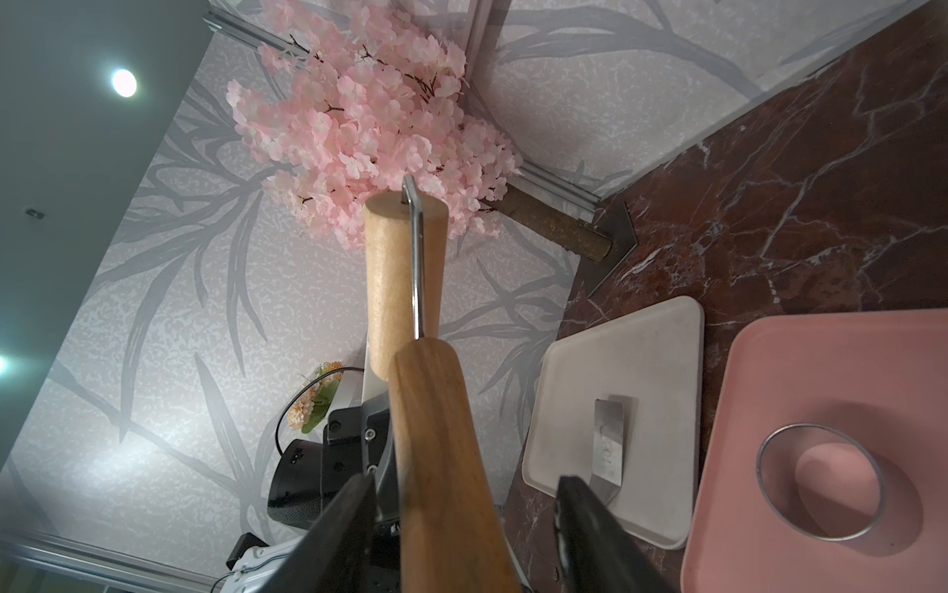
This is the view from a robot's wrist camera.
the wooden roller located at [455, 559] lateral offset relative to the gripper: 0.2 cm left.
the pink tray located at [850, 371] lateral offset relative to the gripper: 29.7 cm right.
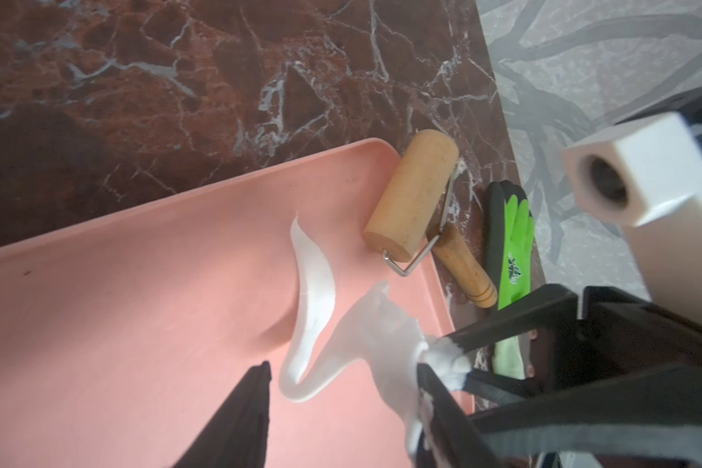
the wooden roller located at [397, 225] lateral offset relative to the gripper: 4.0 cm right.
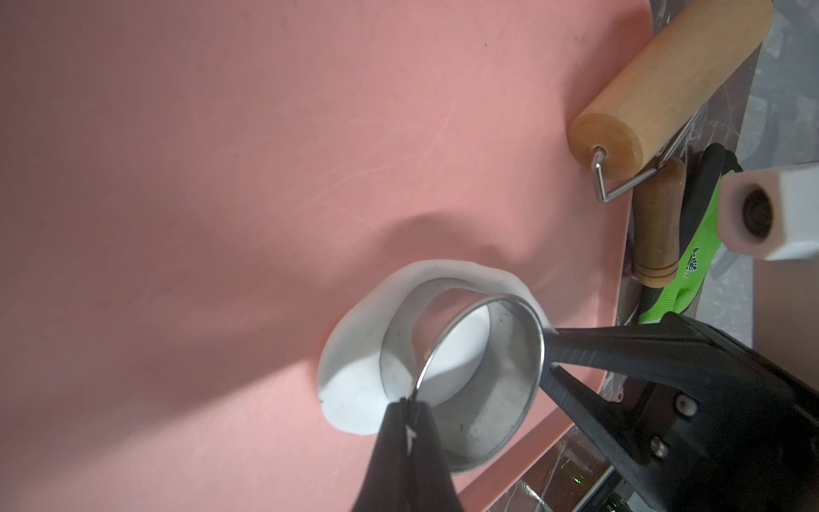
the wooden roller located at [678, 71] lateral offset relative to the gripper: 12.7 cm right.
